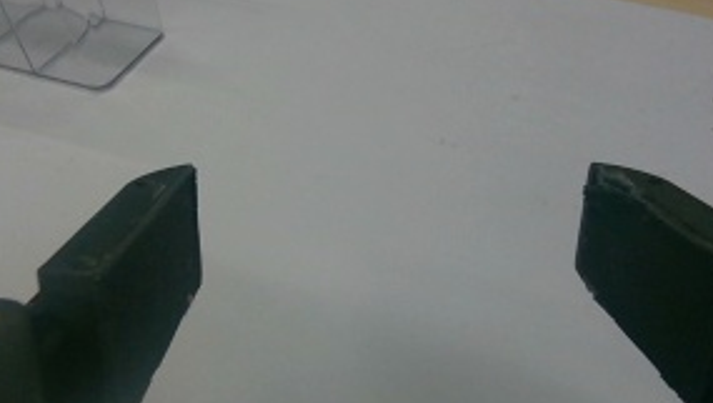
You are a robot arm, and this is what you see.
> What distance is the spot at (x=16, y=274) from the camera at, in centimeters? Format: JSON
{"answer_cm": 19.6}
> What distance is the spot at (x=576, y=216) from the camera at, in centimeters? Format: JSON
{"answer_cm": 22.2}
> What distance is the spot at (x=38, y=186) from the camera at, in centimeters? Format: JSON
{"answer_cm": 22.4}
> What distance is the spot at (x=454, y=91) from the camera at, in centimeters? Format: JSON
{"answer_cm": 27.2}
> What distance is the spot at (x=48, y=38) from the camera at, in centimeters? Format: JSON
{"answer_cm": 24.7}
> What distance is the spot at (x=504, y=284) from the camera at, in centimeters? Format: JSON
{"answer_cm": 20.1}
